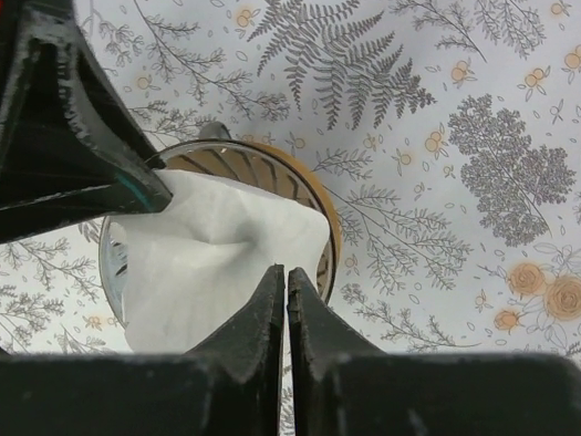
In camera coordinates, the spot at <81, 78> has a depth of 152 millimetres.
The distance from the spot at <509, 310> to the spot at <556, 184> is 113 millimetres.
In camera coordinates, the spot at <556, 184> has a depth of 360 millimetres.
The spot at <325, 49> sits 348 millimetres from the camera.
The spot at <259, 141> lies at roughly 354 millimetres from the camera.
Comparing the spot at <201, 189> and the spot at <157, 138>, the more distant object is the spot at <157, 138>.
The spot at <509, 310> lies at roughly 369 millimetres from the camera.
